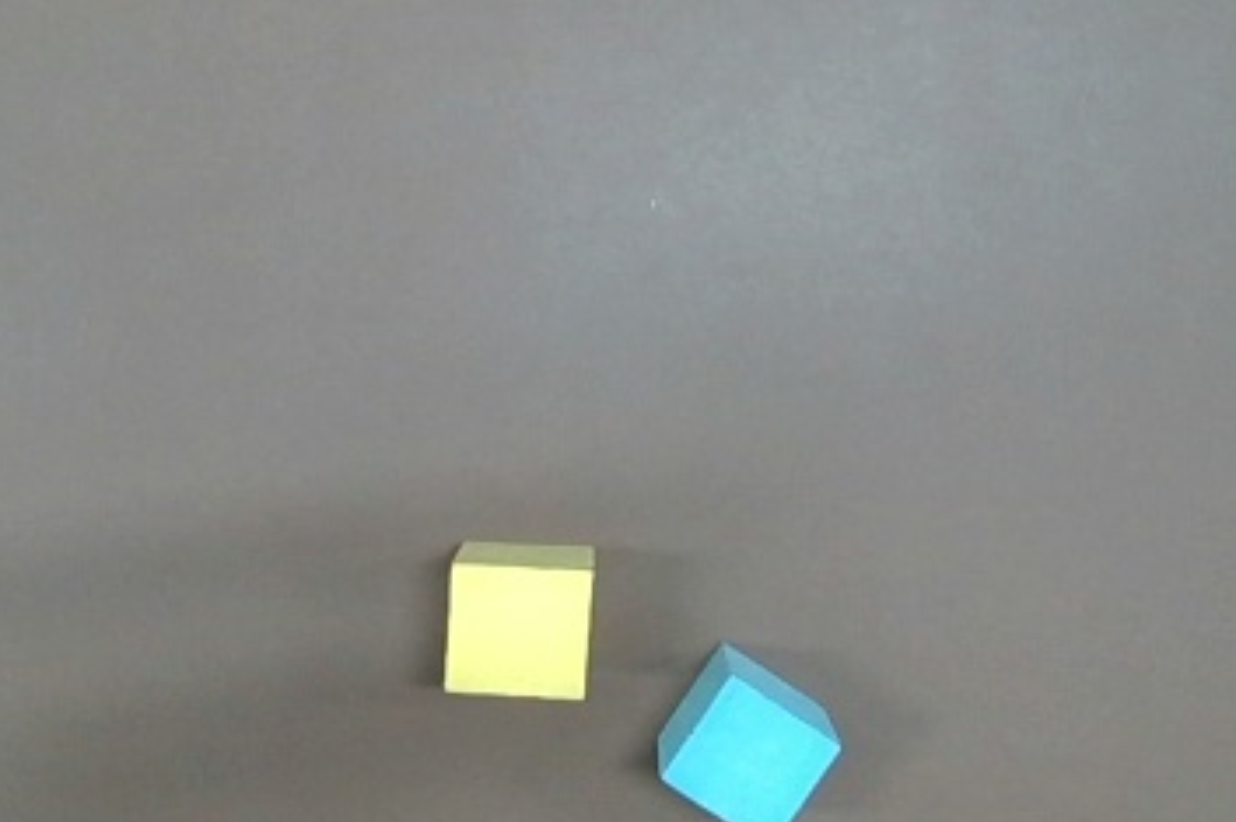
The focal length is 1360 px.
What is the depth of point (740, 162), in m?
0.647
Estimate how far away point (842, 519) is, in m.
0.659
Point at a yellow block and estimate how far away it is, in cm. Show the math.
Position in the image: (519, 599)
Edges: (448, 616), (588, 623)
Span in pixels = √((588 - 448)² + (623 - 616)²) = 140 px
Actual span ≈ 6.2 cm
Depth = focal length × actual span / span in pixels = 1360 × 6.2 / 140 = 60.2 cm
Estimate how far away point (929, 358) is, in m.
0.653
